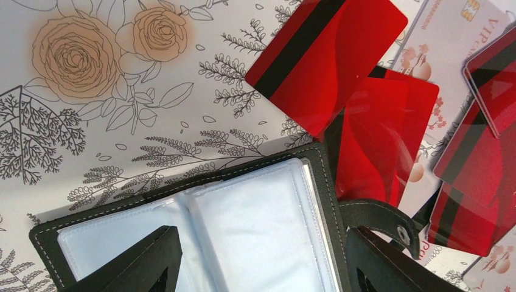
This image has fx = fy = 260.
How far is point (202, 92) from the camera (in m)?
0.139
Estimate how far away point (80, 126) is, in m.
0.131
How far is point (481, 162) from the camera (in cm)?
17.2
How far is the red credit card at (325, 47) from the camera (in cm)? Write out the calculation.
Actual size ≈ 5.3 cm
Opposite edges: (289, 18), (364, 78)
Apparent size = √((364 - 289)² + (78 - 18)²) = 96 px
Depth = focal length × actual size / apparent size = 260 × 5.3 / 96 = 14.4 cm
